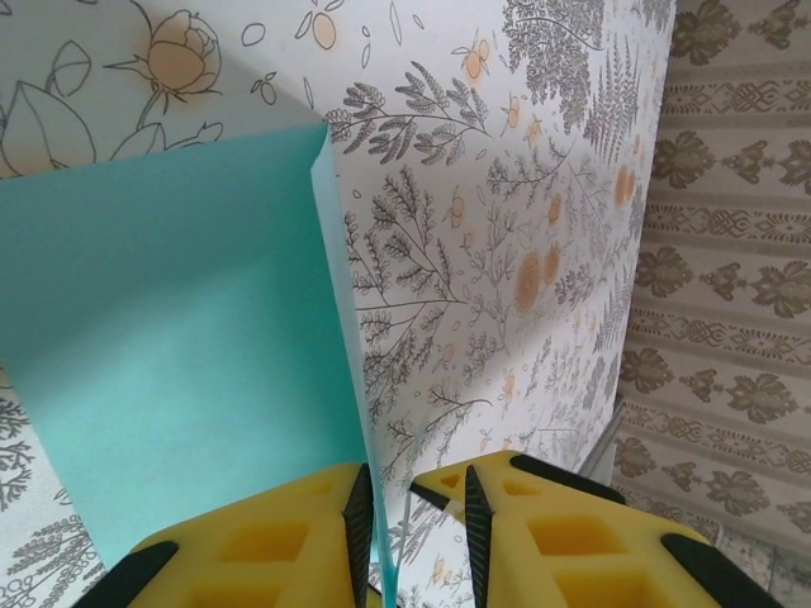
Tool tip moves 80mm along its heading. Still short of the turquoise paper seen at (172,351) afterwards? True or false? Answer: False.
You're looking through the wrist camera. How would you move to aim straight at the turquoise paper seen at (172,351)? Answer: 59mm to the left / 10mm up.
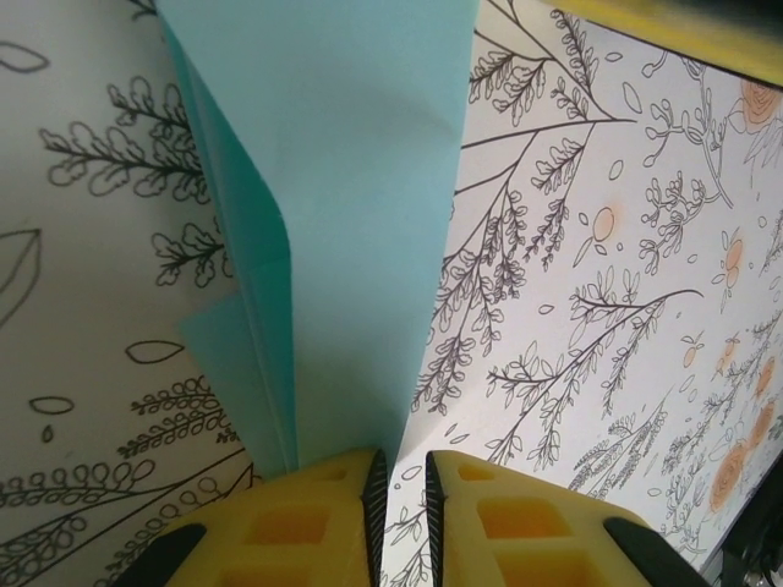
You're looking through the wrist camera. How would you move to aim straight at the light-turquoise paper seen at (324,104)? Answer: 12mm to the left / 67mm up.
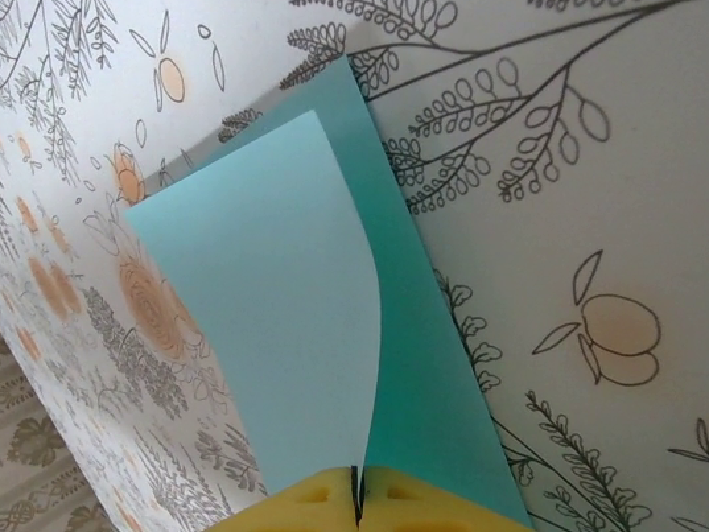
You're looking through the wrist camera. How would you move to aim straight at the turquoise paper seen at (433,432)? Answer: 15mm to the right / 7mm up.
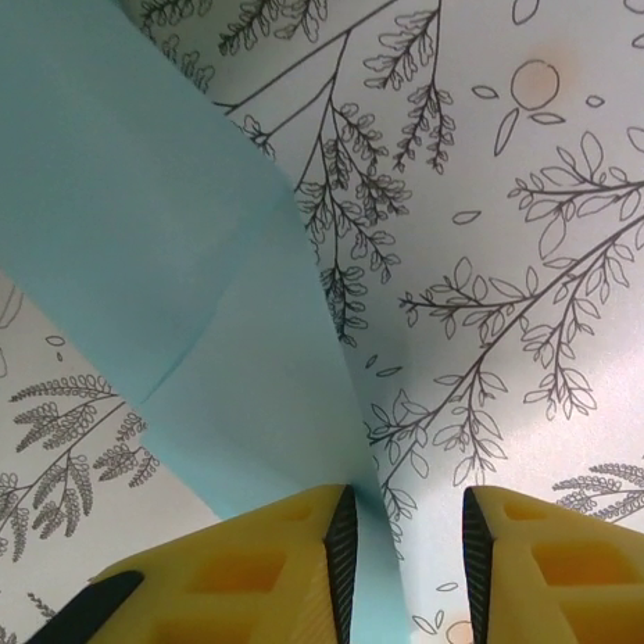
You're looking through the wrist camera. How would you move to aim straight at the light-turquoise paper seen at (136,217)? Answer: 59mm to the left / 39mm up.
